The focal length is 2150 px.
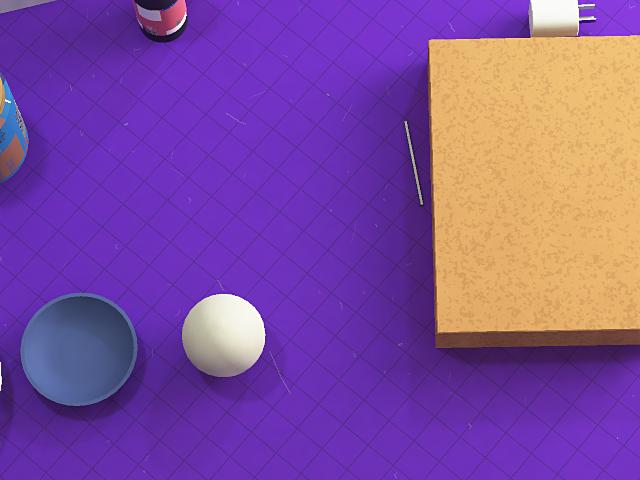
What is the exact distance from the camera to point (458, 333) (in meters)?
1.709

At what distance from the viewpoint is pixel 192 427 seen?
1735 millimetres

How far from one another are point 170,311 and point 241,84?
0.208 m

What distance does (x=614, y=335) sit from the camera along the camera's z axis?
1719mm

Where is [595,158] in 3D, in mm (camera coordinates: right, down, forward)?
(224, -66, 1749)

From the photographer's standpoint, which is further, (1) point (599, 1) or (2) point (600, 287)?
(1) point (599, 1)

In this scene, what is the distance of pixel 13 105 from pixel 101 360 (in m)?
0.218

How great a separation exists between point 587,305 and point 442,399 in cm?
14.0

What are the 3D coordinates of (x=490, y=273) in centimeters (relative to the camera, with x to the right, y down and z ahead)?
(13.6, 2.7, 172.1)

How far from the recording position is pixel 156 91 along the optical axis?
1.827 meters

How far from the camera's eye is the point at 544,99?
176.7cm

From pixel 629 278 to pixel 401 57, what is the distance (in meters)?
0.281

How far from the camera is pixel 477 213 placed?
173.7 cm

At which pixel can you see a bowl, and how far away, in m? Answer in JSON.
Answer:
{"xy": [79, 349], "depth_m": 1.753}

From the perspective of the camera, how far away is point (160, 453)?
5.671 feet

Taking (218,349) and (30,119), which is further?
(30,119)

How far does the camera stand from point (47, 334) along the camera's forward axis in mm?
1755
